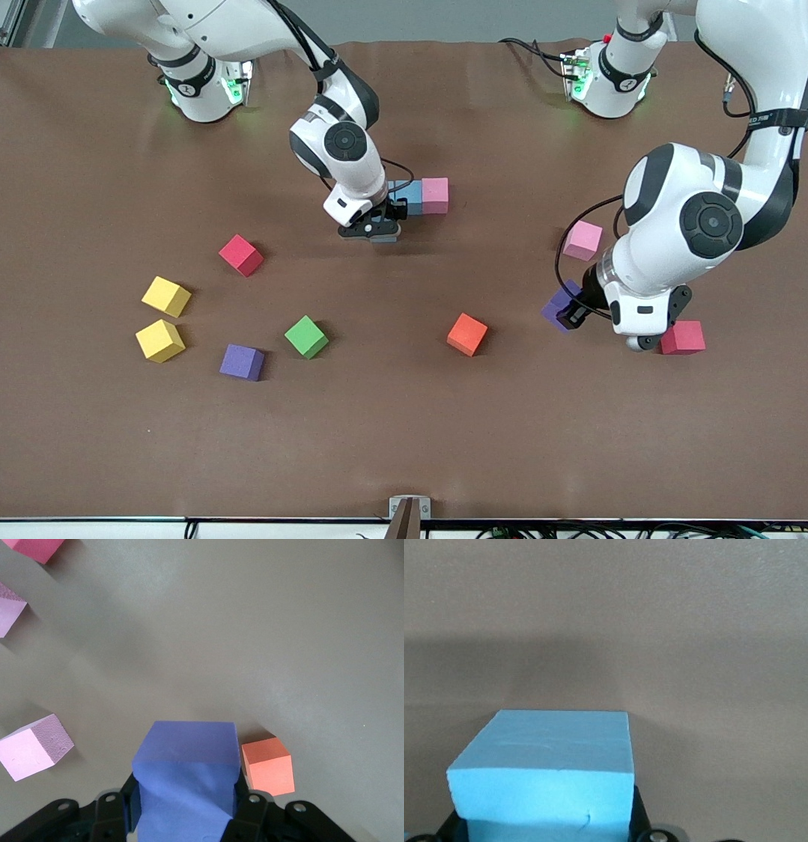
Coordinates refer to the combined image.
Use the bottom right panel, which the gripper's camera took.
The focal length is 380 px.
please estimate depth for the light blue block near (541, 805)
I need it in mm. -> 124
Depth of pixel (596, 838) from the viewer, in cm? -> 12.7
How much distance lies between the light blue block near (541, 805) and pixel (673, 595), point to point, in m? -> 0.102
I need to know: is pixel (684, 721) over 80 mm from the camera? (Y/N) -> Y
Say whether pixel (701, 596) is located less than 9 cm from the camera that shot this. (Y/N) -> N
